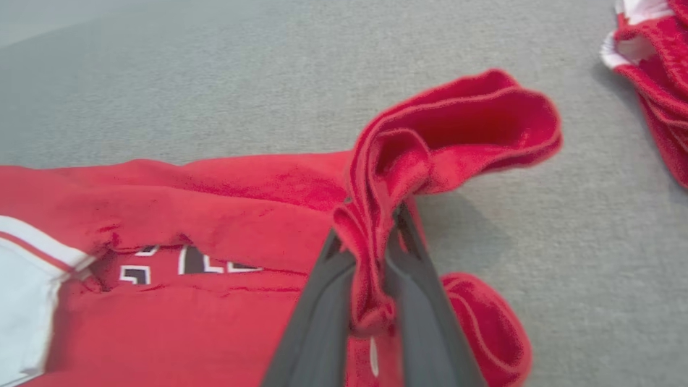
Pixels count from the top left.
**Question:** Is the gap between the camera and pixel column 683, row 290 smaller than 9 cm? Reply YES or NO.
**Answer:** NO

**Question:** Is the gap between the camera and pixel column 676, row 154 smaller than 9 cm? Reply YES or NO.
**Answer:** NO

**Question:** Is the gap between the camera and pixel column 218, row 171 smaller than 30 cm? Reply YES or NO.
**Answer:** YES

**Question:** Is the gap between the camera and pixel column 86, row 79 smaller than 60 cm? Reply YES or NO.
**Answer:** YES

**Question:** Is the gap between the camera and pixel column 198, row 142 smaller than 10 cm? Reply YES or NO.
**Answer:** NO

